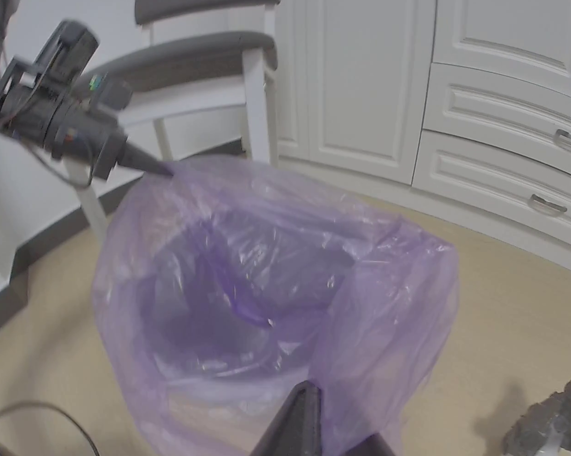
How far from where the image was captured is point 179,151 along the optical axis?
44.14 inches

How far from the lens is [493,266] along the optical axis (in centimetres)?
46.8

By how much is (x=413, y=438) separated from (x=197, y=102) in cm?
54.4

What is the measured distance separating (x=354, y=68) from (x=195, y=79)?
1.785 feet

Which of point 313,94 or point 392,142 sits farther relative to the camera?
point 313,94

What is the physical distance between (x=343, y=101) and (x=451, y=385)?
79.2 cm

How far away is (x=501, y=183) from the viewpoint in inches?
19.12

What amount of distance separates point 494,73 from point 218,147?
3.934 ft

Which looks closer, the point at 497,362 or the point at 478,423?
the point at 478,423

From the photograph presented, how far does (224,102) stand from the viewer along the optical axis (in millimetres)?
311

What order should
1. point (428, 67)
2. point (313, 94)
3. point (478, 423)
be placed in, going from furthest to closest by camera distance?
point (313, 94)
point (428, 67)
point (478, 423)

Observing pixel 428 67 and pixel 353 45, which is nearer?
pixel 428 67

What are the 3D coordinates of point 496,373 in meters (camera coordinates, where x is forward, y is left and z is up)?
(0.255, -0.348, -0.235)

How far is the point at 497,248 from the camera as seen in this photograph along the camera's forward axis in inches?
20.48

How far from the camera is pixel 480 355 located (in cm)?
29.0

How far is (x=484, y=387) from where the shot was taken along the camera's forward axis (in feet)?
0.799

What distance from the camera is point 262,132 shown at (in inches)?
13.08

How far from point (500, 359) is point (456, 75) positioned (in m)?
0.646

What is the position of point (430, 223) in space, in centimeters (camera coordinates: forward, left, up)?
(65.5, -44.2, 2.3)

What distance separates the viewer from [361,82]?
0.643 m

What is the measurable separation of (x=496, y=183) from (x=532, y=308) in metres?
0.340

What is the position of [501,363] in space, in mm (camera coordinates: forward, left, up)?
(266, -369, -226)

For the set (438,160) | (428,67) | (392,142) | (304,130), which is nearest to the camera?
(428,67)
